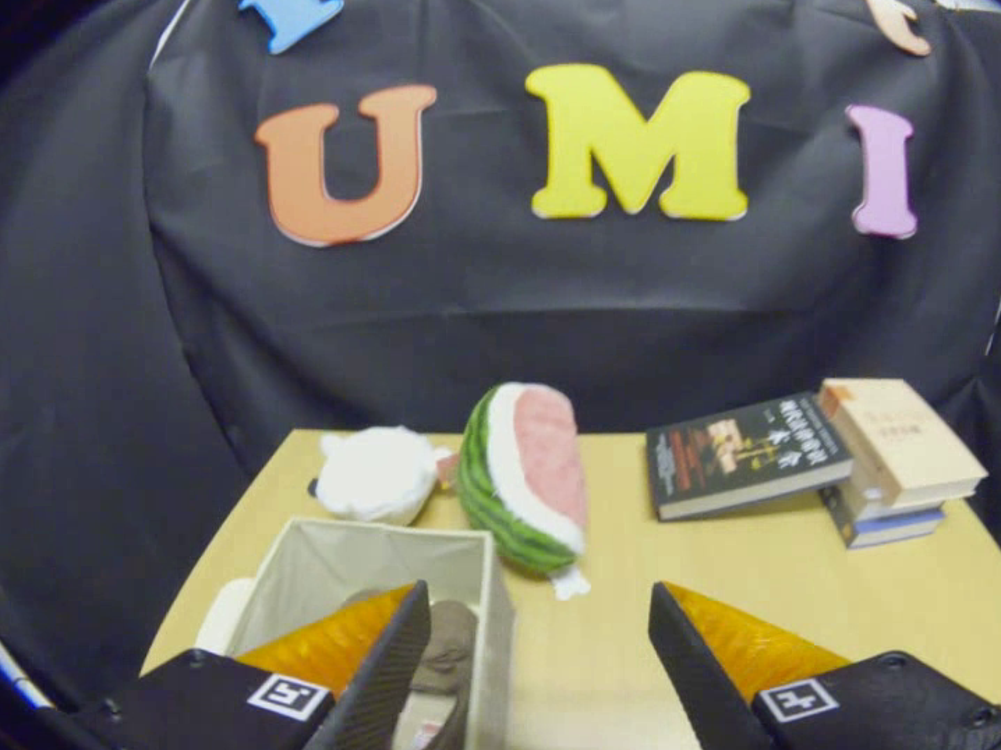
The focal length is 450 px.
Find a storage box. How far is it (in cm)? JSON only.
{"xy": [332, 558], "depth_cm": 37.6}
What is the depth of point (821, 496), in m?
0.551
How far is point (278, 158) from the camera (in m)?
0.571
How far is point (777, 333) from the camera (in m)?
0.749
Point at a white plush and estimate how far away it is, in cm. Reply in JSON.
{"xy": [375, 481], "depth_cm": 49.7}
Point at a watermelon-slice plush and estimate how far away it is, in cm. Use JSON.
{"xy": [519, 474], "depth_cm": 46.6}
